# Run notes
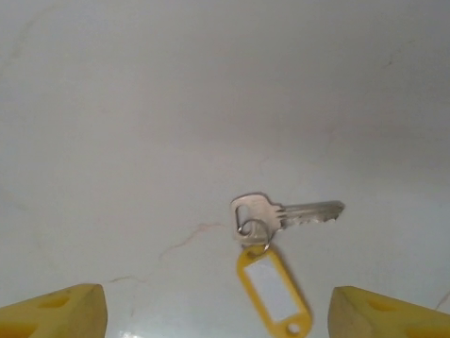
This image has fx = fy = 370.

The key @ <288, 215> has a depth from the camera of 17.8 centimetres.
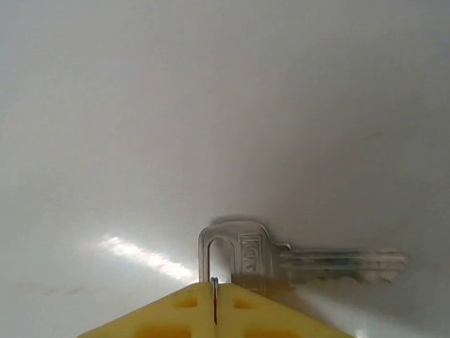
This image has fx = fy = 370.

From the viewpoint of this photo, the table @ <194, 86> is 10.0 centimetres away.
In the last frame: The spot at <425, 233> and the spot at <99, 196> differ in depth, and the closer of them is the spot at <425, 233>.
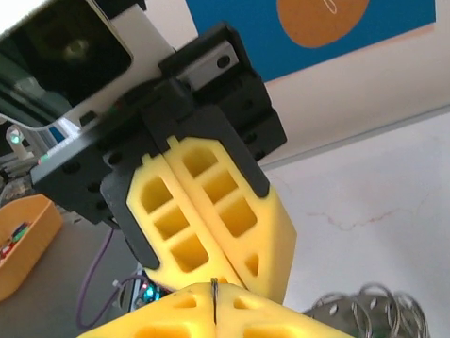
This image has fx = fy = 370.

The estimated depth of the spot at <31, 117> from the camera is 10.9 centimetres.
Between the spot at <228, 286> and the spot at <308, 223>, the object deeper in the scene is the spot at <308, 223>.
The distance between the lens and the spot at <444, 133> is 62.1 centimetres.
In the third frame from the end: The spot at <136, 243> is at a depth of 20.1 centimetres.
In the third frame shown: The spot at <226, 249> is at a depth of 11.6 centimetres.
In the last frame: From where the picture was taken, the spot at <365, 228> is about 51.3 centimetres away.
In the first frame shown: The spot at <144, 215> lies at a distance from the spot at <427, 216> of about 13.6 centimetres.
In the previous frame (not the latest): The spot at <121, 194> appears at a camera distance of 11.3 centimetres.
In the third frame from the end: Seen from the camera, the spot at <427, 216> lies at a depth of 16.2 centimetres.
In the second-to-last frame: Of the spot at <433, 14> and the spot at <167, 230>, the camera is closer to the spot at <433, 14>.
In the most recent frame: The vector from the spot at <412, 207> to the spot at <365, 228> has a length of 7.1 centimetres.
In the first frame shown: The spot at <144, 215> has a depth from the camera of 20.0 centimetres.
